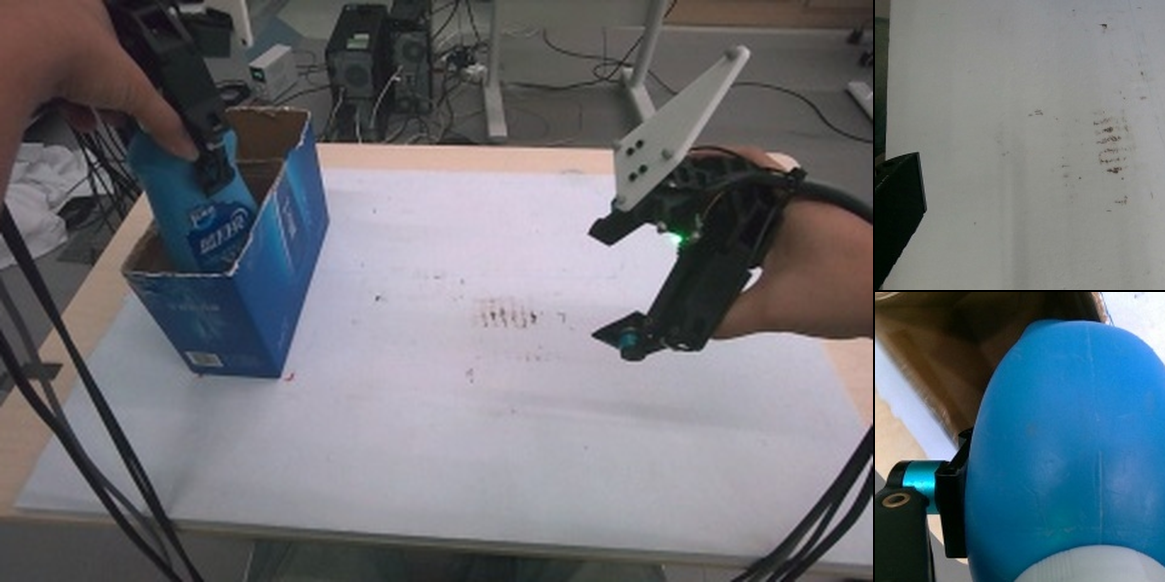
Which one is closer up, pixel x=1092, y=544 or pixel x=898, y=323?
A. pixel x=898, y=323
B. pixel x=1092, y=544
B. pixel x=1092, y=544

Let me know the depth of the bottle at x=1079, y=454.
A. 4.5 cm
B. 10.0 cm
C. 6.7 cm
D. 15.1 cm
C. 6.7 cm

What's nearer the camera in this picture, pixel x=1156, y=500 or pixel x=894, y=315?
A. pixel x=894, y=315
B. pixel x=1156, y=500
B. pixel x=1156, y=500

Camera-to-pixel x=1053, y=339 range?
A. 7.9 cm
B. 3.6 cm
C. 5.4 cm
A. 7.9 cm

